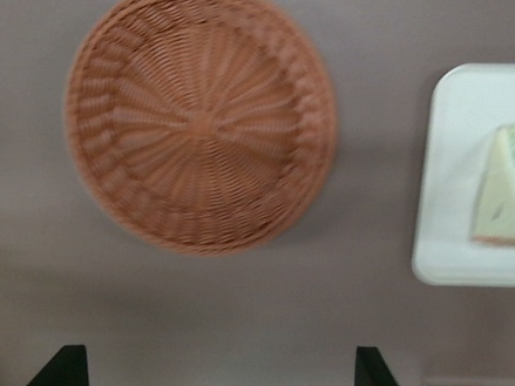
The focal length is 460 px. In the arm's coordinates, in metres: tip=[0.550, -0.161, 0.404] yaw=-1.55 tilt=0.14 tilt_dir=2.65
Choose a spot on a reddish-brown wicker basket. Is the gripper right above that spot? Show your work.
Reddish-brown wicker basket: pixel (200, 116)
Where the gripper would land: (269, 158)
Error right in the image ≈ -0.080 m
Error up in the image ≈ 0.049 m
Image right, in the arm's axes = (cos(yaw), sin(yaw)) = (cos(-1.55), sin(-1.55)) = (0.021, -1.000)
Image up, in the arm's axes = (-sin(yaw), cos(yaw)) = (1.000, 0.021)
Move = error right · image right + error up · image up = -0.080 · (0.021, -1.000) + 0.049 · (1.000, 0.021) = (0.047, 0.081) m
Goal = tip + move = (0.550, -0.161) + (0.047, 0.081) = (0.597, -0.080) m
Length of the move = √(0.047² + 0.081²) = 0.094 m
Lined up (within 0.02 m)? 0.094 ≥ 0.02, so no
